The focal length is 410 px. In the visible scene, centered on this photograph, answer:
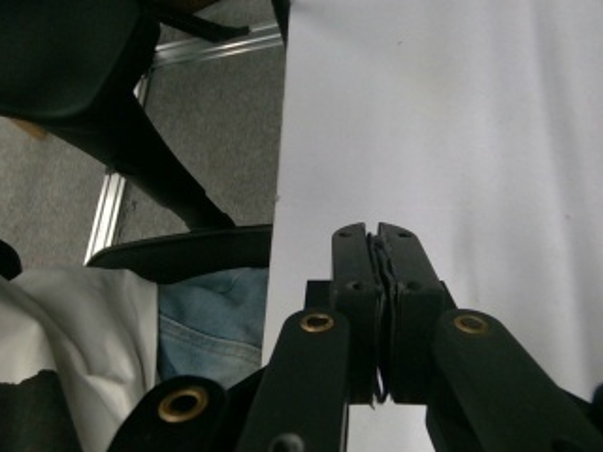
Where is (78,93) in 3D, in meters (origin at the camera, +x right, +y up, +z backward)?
(-0.112, 0.067, -0.213)

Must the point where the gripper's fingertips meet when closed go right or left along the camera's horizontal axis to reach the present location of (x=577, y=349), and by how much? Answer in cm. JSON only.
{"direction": "right", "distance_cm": 8.0}

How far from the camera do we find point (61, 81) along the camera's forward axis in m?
0.218

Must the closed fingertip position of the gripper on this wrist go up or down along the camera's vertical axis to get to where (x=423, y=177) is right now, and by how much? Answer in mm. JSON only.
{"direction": "up", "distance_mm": 30}

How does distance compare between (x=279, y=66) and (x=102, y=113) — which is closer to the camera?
(x=102, y=113)

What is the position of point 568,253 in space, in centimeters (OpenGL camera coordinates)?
(10.0, -1.0, -14.6)

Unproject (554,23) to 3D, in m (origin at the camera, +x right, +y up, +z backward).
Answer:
(0.114, 0.091, -0.176)

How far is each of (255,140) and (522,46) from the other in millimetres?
913

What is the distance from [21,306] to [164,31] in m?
1.230

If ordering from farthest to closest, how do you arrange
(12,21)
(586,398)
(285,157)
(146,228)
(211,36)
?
(211,36) > (146,228) > (12,21) > (285,157) > (586,398)

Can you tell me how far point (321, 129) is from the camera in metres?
0.206

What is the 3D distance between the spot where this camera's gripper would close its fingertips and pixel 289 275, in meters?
0.081

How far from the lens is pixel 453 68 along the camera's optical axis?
7.41 inches

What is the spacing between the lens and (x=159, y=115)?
122.1 centimetres

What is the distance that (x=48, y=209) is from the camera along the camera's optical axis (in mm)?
1239

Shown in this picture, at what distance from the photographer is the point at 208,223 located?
1.622 ft

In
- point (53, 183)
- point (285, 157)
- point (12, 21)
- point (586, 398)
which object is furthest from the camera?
point (53, 183)

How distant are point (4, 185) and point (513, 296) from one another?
5.203 ft

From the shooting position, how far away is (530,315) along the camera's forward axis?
0.145 meters

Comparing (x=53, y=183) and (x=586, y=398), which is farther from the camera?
(x=53, y=183)

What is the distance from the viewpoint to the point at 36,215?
1250 mm

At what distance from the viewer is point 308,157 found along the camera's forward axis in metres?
0.204

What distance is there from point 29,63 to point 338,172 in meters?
0.179

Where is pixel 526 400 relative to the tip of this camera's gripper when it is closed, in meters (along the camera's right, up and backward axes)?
(0.014, -0.015, 0.059)

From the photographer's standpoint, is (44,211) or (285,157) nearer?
(285,157)

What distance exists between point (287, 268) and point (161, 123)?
44.71 inches
